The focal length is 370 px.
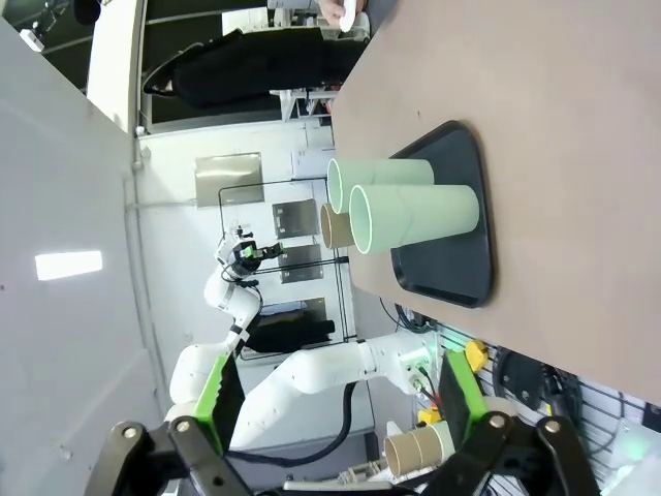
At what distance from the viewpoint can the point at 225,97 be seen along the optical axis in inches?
90.95

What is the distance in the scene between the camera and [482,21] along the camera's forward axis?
14.83 inches

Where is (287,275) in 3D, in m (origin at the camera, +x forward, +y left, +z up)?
(4.129, 0.504, -0.205)

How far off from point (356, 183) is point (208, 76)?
208.6cm

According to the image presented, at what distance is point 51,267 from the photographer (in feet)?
6.86

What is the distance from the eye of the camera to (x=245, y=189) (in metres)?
4.14

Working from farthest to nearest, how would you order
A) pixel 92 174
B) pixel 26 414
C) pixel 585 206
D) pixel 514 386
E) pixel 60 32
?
pixel 60 32, pixel 92 174, pixel 26 414, pixel 514 386, pixel 585 206

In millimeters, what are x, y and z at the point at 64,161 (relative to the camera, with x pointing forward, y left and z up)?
(2308, 2067, 731)

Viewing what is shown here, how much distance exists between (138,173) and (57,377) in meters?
2.73

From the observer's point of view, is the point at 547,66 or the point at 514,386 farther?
the point at 514,386

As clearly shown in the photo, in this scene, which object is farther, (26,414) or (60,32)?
(60,32)

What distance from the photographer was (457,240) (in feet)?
1.76

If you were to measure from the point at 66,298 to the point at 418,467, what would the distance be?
8.774 feet

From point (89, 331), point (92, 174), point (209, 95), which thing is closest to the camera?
point (209, 95)

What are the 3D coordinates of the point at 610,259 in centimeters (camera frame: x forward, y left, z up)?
(27.2, -24.8, -0.3)

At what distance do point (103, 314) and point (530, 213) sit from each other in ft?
11.17

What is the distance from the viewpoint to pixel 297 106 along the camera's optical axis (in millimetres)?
3812

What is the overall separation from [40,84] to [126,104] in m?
1.73

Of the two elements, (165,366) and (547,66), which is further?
(165,366)

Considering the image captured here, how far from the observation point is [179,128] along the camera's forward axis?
4.06 meters

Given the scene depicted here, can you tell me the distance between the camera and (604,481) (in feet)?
1.25

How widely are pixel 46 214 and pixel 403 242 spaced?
2631 millimetres

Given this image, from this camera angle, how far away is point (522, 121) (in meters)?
0.36
